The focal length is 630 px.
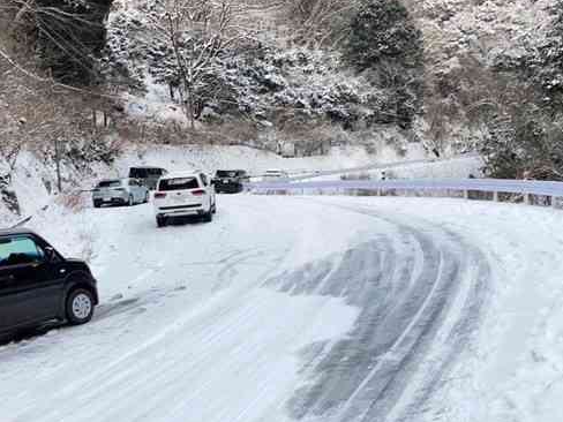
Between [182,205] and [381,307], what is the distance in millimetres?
12006

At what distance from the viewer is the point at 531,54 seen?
130 ft

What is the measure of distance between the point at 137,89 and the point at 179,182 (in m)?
32.6

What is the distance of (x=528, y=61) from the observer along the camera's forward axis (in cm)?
3845

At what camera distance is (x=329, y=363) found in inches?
256

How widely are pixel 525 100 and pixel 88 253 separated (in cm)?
2843

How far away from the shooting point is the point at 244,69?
55454mm

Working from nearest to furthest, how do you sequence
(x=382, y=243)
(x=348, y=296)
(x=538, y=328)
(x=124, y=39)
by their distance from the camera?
1. (x=538, y=328)
2. (x=348, y=296)
3. (x=382, y=243)
4. (x=124, y=39)

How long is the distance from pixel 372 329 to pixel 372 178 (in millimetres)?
39672

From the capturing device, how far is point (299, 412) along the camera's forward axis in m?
5.40

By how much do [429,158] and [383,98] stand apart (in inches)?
279

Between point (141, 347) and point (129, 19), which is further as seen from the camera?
point (129, 19)

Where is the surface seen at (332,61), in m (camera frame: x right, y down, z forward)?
(4.93, -14.27, 60.02)

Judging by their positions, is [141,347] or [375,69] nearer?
[141,347]

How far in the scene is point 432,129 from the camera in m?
62.3

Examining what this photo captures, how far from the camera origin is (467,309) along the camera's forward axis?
7.89m

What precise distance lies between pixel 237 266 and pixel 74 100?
24996mm

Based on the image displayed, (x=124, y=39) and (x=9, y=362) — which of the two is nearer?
(x=9, y=362)

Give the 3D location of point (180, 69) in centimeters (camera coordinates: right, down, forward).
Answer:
(-834, -1170, 5230)

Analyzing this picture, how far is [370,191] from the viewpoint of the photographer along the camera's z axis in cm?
3529

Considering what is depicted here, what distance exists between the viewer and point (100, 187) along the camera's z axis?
30.0 m

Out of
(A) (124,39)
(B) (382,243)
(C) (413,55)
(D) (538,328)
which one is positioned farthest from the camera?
(C) (413,55)

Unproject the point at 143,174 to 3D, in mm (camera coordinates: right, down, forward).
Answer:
(-7756, -2045, 35590)
